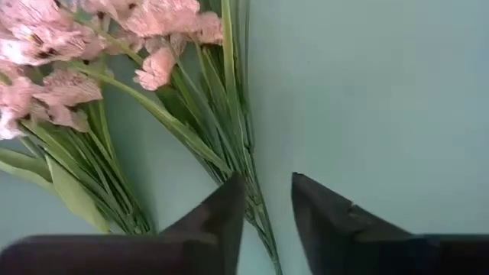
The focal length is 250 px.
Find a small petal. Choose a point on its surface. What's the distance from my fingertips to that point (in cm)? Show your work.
Where the fingertips would meet: pixel (269, 183), depth: about 11.0 cm
Small petal: pixel (72, 88), depth: about 13.5 cm
Ahead = object depth - fingertip depth = 13.5 - 11.0 = 2.5 cm
Right of the fingertips: about -10.6 cm
Down from the fingertips: about -4.7 cm
Straight-line distance = sqrt(ahead^2 + right^2 + down^2) = sqrt(2.5^2 + (-10.6)^2 + (-4.7)^2) = 11.9 cm
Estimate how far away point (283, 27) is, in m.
0.154
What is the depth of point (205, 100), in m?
0.146
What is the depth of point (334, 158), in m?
0.178
